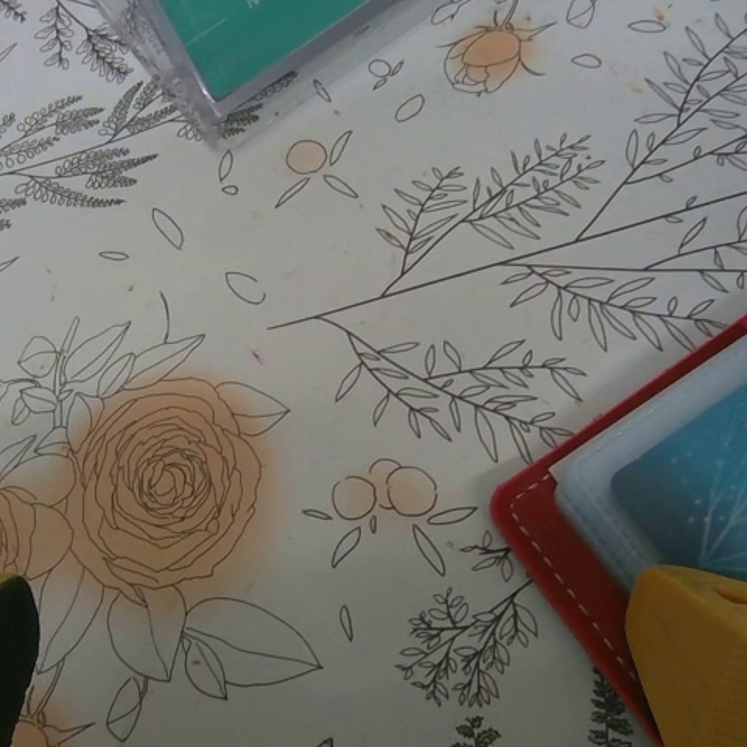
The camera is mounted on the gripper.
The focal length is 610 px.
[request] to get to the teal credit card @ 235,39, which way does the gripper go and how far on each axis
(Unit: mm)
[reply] 20 left / 80 up / 79 forward
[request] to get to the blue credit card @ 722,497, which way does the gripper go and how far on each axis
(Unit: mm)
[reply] 61 right / 13 up / 9 forward
